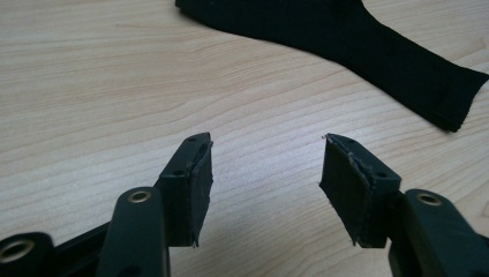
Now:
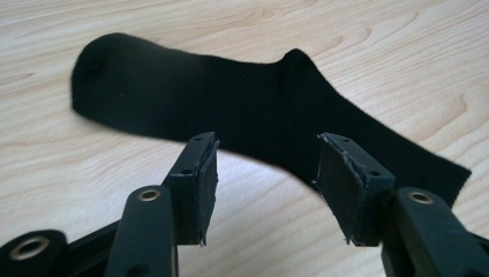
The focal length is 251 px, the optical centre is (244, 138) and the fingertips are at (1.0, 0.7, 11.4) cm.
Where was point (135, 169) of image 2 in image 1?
[225, 50]
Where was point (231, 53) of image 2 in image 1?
out of view
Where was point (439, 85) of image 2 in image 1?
[464, 30]
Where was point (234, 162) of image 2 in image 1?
[302, 55]
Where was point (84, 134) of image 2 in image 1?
[183, 26]
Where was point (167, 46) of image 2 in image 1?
out of view
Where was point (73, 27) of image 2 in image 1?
out of view
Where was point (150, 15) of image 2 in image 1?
out of view
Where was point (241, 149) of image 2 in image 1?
[306, 49]
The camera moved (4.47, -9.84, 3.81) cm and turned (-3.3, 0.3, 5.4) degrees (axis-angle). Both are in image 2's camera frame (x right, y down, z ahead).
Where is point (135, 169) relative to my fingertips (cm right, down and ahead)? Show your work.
Same point in image 1: (225, 50)
Lens distortion: small
With the camera's turn undone = (225, 50) rotated by (3.3, -0.3, -5.4) degrees = (214, 36)
Disparity in y = 36 - 169 = -133 px
Pixels from centre = 36 - 138 = -102 px
Depth = (focal length * move down - pixels from centre * move ahead) / disparity = (251 * (-9.84) - (-102) * 3.81) / (-133) = (-2469.84 - (-388.62)) / (-133) = -2081.22 / (-133) = 15.6 cm
Right of the camera = (x - centre x) * depth / focal length = (135 - 244) * 15.6 / 251 = -6.8 cm
Down from the camera = (y - centre y) * depth / focal length = (169 - 138) * 15.6 / 251 = 1.9 cm
From the fingertips = (right, down, depth) - fingertips = (-6.8, 1.9, 15.6) - (1.0, 0.7, 11.4) = (-7.8, 1.2, 4.2) cm
Is that point where the fingertips would close? no
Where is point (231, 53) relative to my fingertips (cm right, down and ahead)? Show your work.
Same point in image 1: out of view, so can't triangulate
Depth by eye ~ 21.2 cm
Right of the camera = (x - centre x) * depth / focal length = (231 - 244) * 21.2 / 251 = -1.1 cm
Down from the camera = (y - centre y) * depth / focal length = (53 - 138) * 21.2 / 251 = -7.2 cm
From the fingertips = (right, down, depth) - fingertips = (-1.1, -7.2, 21.2) - (1.0, 0.7, 11.4) = (-2.1, -7.9, 9.8) cm
Is that point where the fingertips would close? no
